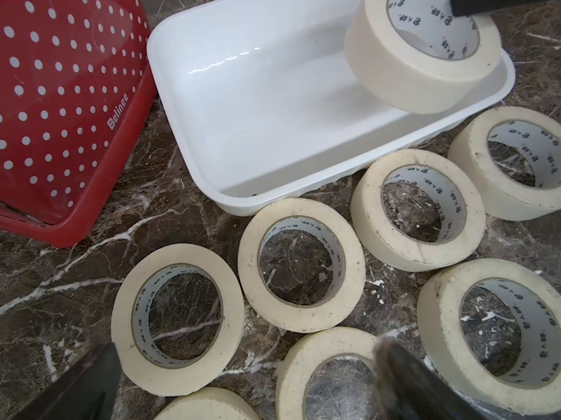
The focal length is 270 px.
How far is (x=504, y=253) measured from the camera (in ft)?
1.04

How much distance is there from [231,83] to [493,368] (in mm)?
401

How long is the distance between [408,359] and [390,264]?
220mm

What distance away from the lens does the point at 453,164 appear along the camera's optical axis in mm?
304

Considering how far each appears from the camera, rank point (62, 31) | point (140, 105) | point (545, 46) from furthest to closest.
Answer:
point (545, 46)
point (140, 105)
point (62, 31)

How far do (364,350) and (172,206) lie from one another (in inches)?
9.05

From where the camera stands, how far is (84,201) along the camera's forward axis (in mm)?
251

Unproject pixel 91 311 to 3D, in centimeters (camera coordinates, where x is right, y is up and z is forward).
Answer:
(-19.0, -9.6, 25.2)

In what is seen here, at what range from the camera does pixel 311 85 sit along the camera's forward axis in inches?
14.40

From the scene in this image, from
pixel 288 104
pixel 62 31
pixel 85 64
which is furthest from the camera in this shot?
pixel 288 104

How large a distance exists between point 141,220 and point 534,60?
1.838ft

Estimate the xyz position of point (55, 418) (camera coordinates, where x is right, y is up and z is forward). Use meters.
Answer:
(-0.054, -0.047, 0.060)

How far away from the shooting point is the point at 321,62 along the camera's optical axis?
1.249 ft

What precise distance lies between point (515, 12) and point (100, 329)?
27.15 inches

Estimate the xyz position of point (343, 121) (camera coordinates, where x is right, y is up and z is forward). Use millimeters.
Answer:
(77, 105, 351)

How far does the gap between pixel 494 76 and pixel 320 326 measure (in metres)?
0.31

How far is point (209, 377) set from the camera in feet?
0.70

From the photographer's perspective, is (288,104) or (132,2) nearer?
(132,2)

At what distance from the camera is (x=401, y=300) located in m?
0.29

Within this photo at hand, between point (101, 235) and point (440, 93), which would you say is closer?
point (440, 93)

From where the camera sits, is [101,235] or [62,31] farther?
[101,235]

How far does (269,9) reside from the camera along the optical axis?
345 mm

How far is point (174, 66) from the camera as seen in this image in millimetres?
322
